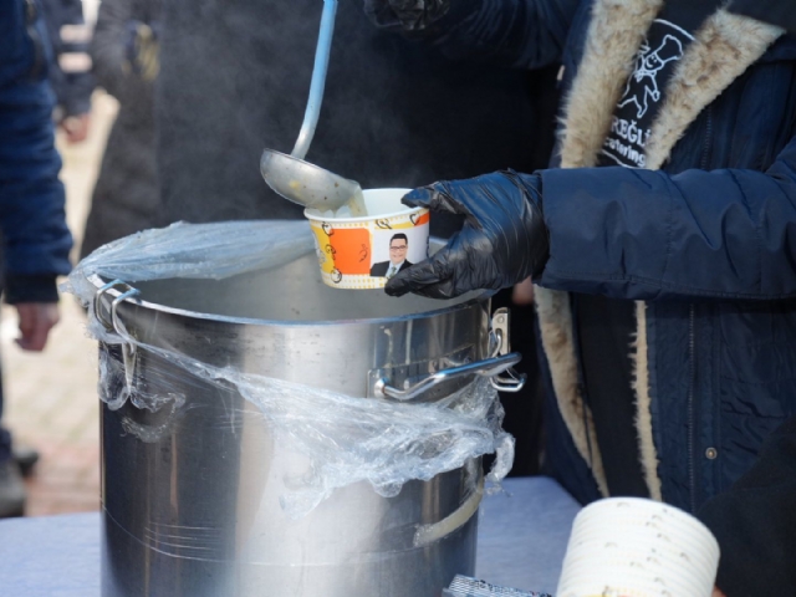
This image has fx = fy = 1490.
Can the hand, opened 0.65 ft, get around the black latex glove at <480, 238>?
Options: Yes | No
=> Yes
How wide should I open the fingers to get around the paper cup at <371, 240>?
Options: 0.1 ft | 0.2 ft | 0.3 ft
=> 0.3 ft
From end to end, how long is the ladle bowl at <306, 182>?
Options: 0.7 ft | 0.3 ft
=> 0.3 ft
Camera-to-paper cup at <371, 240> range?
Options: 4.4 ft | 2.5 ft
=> 4.4 ft
